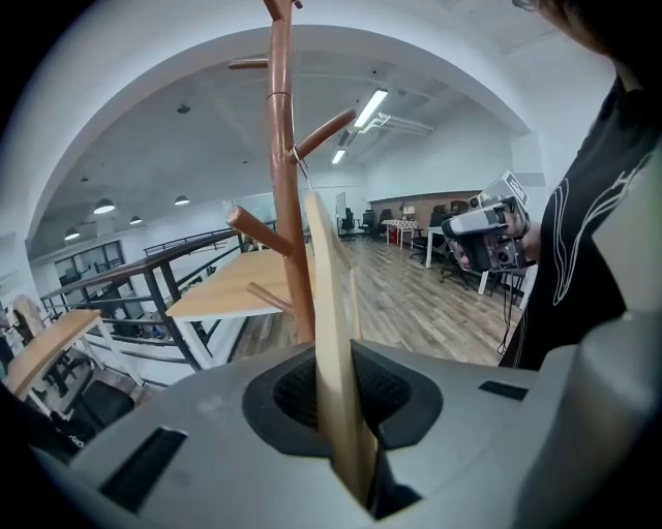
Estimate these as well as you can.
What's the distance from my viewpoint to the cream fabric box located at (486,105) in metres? no cream fabric box visible
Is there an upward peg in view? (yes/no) yes
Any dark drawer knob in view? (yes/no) no
